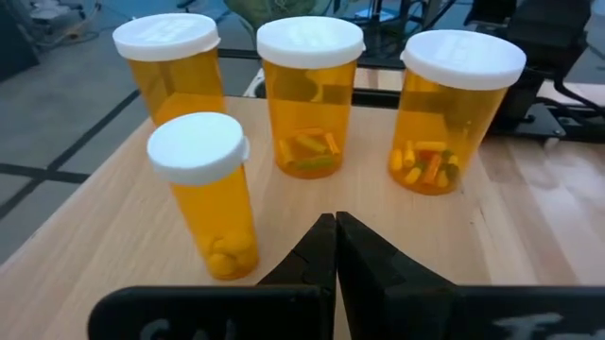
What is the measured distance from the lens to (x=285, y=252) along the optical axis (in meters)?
0.127

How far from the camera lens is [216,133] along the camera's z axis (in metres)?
0.087

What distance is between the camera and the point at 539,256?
293 mm

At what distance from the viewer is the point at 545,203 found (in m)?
0.342

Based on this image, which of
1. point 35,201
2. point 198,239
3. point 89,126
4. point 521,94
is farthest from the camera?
point 89,126

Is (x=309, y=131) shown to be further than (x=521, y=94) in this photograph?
No

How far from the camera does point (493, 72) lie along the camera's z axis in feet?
0.353

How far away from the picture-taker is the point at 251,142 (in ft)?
0.602

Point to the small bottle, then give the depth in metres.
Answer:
(208, 194), 0.086 metres

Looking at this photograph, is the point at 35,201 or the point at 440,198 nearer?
the point at 440,198

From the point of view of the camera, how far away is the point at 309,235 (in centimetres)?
8.5

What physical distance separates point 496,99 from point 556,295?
0.105 m

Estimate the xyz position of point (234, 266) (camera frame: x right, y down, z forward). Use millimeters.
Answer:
(-26, 35, 115)

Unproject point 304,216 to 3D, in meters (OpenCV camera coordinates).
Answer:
(0.000, 0.020, 0.142)

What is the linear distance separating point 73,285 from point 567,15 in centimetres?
48.3

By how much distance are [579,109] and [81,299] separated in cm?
59.6

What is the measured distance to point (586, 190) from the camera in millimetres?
358

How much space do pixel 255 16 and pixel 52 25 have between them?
3.645 meters
